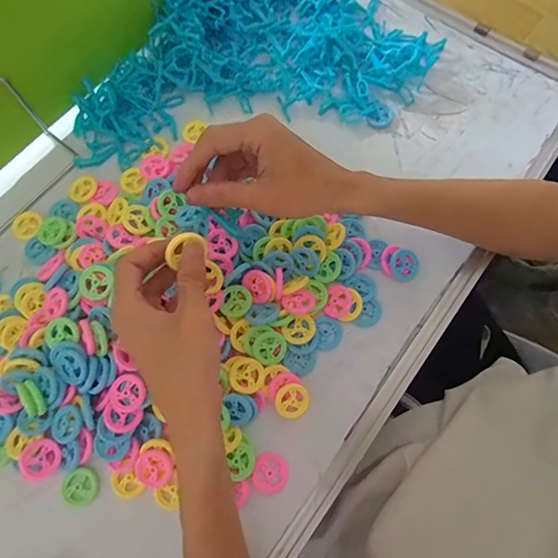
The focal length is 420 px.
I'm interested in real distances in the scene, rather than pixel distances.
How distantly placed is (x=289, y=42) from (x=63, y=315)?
0.371 meters

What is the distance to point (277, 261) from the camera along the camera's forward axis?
0.388 meters

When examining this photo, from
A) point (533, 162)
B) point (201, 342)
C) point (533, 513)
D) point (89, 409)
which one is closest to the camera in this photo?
point (201, 342)

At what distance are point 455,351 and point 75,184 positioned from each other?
0.544 meters

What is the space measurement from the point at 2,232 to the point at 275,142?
1.004 ft

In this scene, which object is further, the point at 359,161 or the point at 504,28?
the point at 504,28

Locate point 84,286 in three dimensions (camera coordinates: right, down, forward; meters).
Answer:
(-0.167, 0.007, 0.364)

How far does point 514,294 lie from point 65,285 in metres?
0.717

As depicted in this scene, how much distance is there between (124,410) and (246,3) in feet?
1.463

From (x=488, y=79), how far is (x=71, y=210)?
469 millimetres

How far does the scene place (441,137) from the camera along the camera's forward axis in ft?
1.467

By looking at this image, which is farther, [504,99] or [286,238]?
[504,99]

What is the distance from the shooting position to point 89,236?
1.338 feet

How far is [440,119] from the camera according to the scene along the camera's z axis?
1.496ft

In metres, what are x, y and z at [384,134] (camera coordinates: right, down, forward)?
(0.112, -0.153, 0.448)

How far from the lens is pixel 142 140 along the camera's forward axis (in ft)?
1.457

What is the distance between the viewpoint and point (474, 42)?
19.03 inches

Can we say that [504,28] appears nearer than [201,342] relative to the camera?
No

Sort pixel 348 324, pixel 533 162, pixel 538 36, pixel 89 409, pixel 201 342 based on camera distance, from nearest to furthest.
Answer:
pixel 201 342
pixel 89 409
pixel 348 324
pixel 533 162
pixel 538 36

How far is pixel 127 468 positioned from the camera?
1.143 ft

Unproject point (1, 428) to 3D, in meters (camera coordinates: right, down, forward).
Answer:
(-0.230, 0.124, 0.350)

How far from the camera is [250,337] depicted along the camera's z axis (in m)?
0.371

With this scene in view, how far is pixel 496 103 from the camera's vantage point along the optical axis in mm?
462
